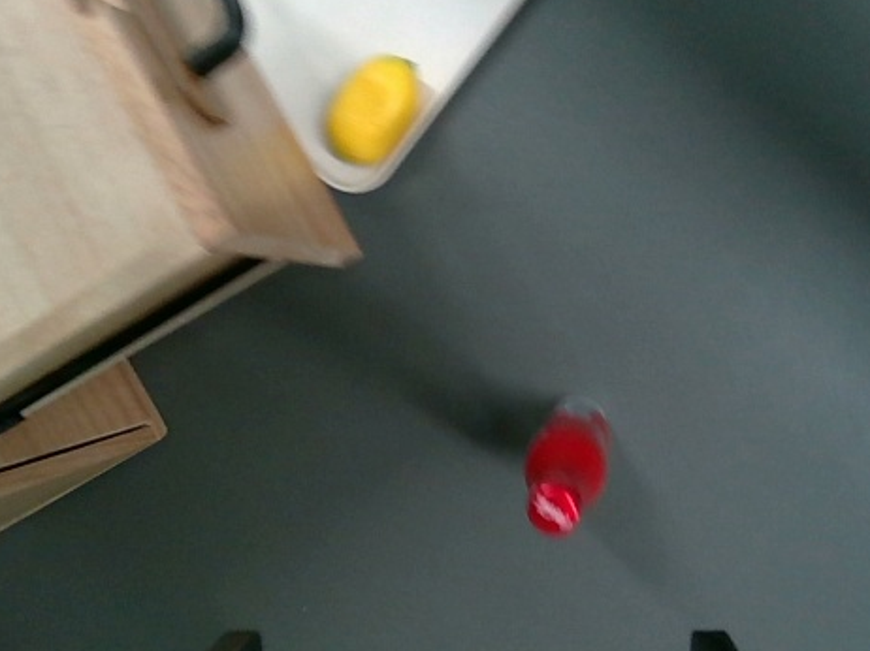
the black handle at (211,55) depth estimate: 12 inches
the yellow lemon at (375,104)_width: 2 inches
true length of the yellow lemon at (375,104): 3 inches
